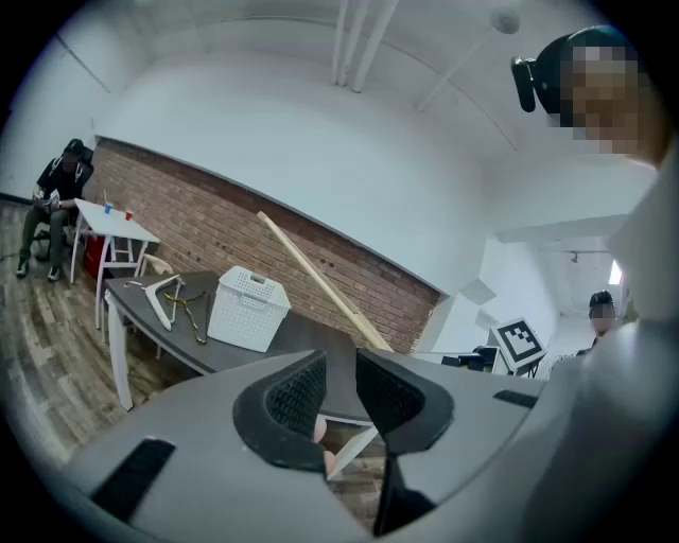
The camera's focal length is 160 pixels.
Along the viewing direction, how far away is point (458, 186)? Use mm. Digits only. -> 1237
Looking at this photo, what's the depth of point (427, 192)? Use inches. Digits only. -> 46.4
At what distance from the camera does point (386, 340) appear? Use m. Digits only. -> 1.324
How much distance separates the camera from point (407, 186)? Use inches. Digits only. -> 45.2
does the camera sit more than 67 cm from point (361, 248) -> yes
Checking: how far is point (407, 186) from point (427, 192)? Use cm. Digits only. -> 19.1
